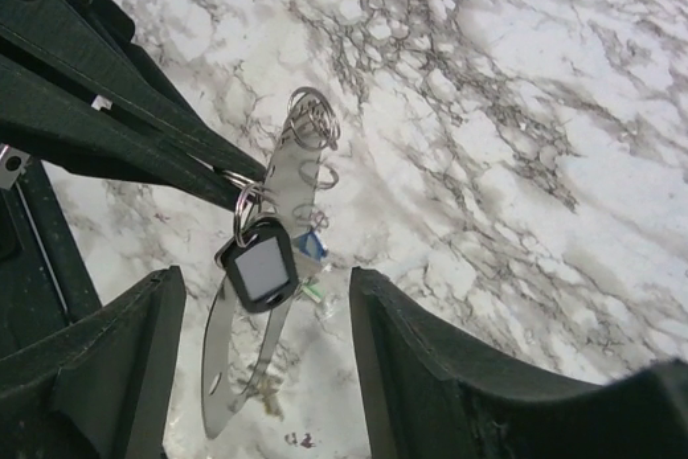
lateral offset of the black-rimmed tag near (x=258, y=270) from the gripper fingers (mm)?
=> left by 2mm
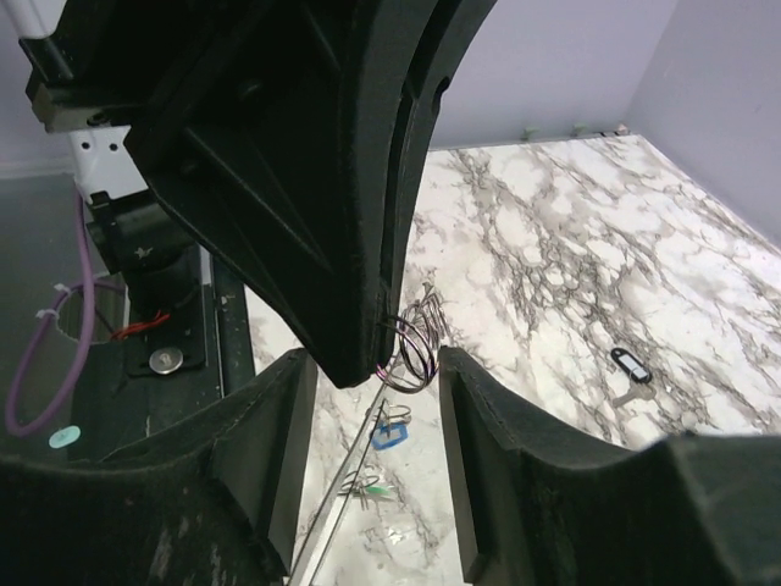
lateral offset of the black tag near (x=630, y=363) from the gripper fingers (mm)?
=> right by 254mm
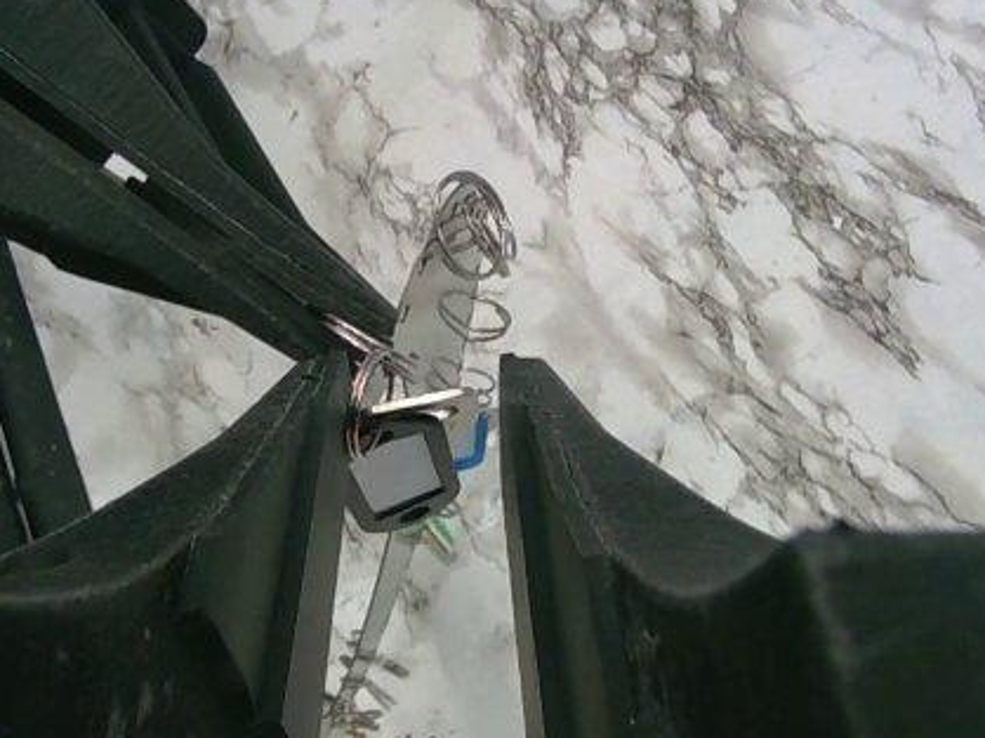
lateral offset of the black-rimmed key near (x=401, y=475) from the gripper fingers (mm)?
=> left by 4mm
